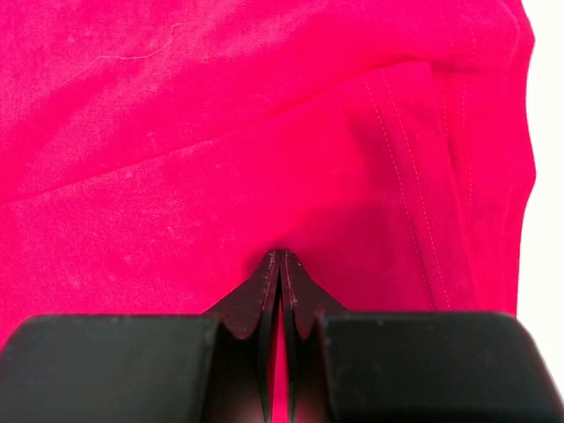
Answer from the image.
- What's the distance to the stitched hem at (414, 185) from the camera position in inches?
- about 5.2 inches
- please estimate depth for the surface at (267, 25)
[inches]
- about 5.1 inches
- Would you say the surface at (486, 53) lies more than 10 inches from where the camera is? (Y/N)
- N
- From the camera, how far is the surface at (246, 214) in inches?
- about 5.4 inches
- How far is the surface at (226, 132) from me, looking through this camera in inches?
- about 5.4 inches
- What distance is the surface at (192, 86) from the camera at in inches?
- about 5.3 inches
